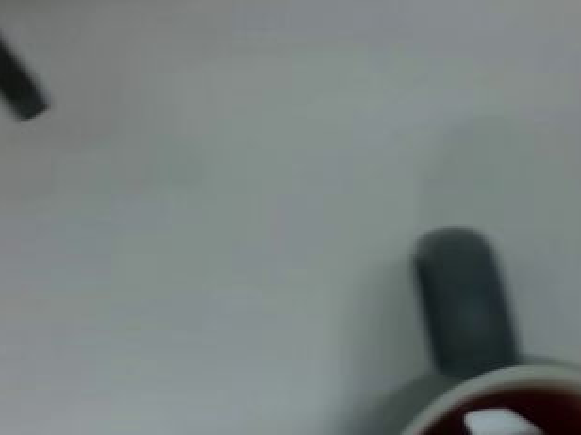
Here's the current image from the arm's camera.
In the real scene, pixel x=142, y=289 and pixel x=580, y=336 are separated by 12.4 cm, point to point.
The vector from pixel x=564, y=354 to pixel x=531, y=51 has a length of 9.0 cm.
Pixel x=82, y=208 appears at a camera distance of 33.0 cm.
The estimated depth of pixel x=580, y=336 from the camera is 31.8 cm.
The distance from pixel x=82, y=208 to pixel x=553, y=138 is 13.7 cm.
